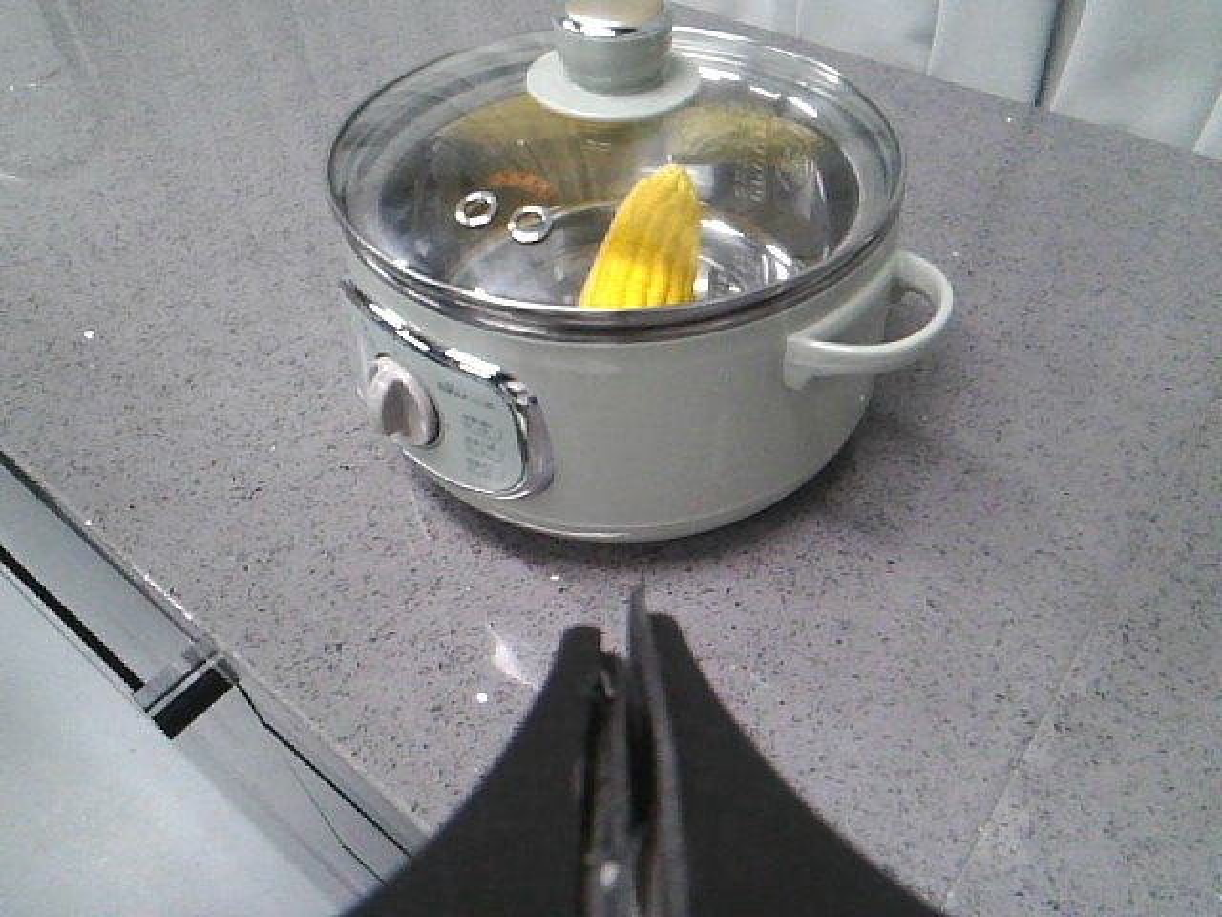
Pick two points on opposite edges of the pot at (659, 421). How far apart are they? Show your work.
Actual span ≈ 23.1 cm
Edge pixels: (358, 369), (902, 181)
Apparent span = sqrt((902 - 358)^2 + (369 - 181)^2) = 576 px
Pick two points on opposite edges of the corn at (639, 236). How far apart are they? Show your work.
Actual span ≈ 4.3 cm
Edge pixels: (607, 233), (698, 242)
Apparent span = sqrt((698 - 607)^2 + (242 - 233)^2) = 91 px
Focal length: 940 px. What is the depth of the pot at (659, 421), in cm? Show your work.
Depth = focal length * actual span / apparent span = 940 * 23.1 / 576 = 37.7 cm
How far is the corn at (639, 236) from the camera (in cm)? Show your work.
Depth = focal length * actual span / apparent span = 940 * 4.3 / 91 = 44.4 cm
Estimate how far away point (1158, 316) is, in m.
0.524
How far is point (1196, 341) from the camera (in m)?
0.509
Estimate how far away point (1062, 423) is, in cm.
47.1
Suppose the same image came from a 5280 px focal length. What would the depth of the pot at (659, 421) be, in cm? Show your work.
Depth = focal length * actual span / apparent span = 5280 * 23.1 / 576 = 211.8 cm
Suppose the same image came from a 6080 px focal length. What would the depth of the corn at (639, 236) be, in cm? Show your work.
Depth = focal length * actual span / apparent span = 6080 * 4.3 / 91 = 287.3 cm
